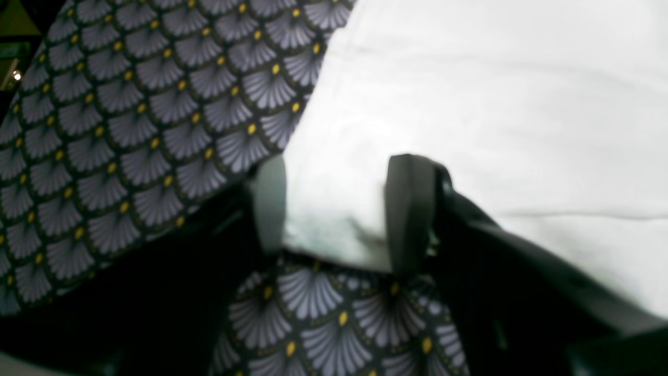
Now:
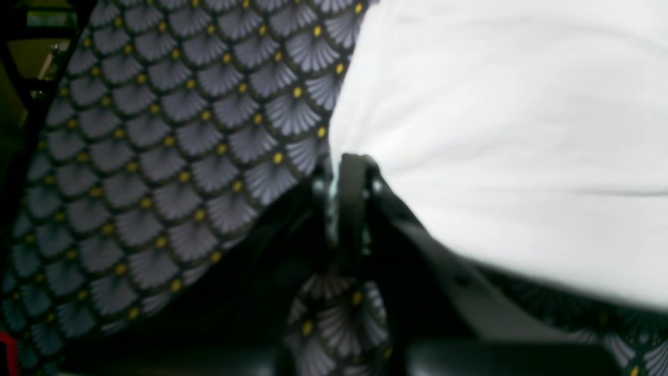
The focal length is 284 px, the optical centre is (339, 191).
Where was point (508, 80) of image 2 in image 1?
hidden
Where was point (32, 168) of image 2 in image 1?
out of view
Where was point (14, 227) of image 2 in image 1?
out of view
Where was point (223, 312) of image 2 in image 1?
on the gripper
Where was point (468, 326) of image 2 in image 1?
on the gripper
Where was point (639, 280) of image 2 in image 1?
out of view
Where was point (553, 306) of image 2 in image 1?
out of view
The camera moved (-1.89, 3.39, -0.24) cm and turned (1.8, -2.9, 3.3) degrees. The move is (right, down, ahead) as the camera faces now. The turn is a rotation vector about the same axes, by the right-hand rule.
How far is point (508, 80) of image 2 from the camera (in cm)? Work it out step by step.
In image 1: hidden, so can't triangulate
Depth by eye: about 13.4 cm
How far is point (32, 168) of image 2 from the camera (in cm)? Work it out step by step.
In image 1: out of view, so can't triangulate
Depth by eye: about 19.7 cm
